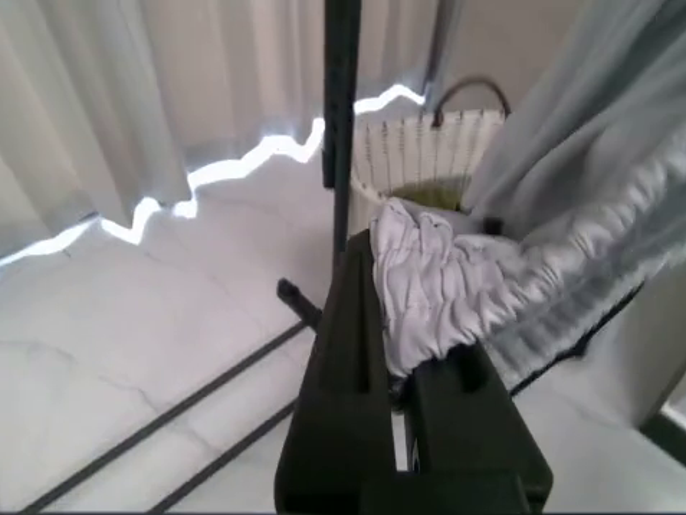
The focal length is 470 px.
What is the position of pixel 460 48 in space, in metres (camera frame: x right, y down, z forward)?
(0.366, -0.649, 1.445)

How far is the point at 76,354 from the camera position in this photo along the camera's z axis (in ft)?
3.318

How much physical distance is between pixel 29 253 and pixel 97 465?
61.0cm

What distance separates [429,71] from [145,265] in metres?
1.173

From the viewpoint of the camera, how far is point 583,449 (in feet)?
2.965

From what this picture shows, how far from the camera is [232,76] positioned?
50.65 inches

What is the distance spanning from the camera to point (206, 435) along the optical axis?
0.903 metres

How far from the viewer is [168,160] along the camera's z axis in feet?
4.024

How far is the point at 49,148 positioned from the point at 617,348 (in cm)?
138.5

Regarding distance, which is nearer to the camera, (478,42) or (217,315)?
(217,315)

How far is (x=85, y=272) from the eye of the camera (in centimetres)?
116.6

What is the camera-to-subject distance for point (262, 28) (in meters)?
1.268

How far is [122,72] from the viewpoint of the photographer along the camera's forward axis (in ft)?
3.463

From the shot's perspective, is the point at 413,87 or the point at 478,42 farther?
the point at 413,87

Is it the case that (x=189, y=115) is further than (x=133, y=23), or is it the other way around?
(x=189, y=115)

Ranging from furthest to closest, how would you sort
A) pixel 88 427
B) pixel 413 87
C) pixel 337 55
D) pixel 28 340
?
pixel 413 87 → pixel 28 340 → pixel 88 427 → pixel 337 55

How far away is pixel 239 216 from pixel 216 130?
26.8 cm

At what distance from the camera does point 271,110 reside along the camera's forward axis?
1470 millimetres

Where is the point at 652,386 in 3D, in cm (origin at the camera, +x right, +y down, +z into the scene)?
(66.3, 27.6, 99.3)

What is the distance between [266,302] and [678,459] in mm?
901

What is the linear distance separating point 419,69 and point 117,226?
47.33 inches

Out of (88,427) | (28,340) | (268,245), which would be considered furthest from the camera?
(268,245)

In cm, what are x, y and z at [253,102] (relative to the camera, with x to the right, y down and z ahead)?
(-26.7, -46.5, 140.4)
